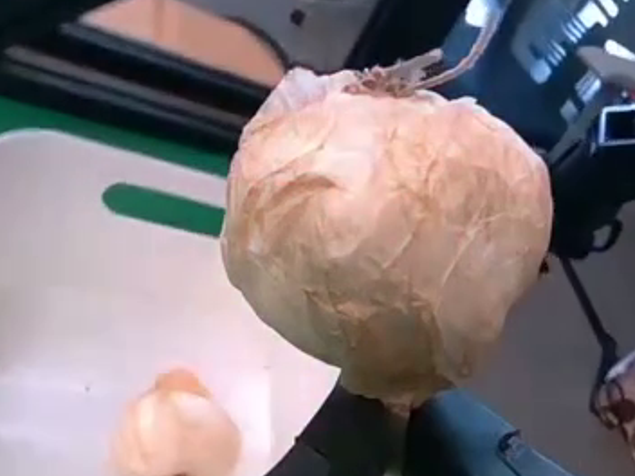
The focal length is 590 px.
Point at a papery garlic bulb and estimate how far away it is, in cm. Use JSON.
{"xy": [386, 240], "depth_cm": 7.5}
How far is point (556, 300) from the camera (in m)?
2.191
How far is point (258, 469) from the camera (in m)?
0.257
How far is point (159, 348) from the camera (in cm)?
26.9
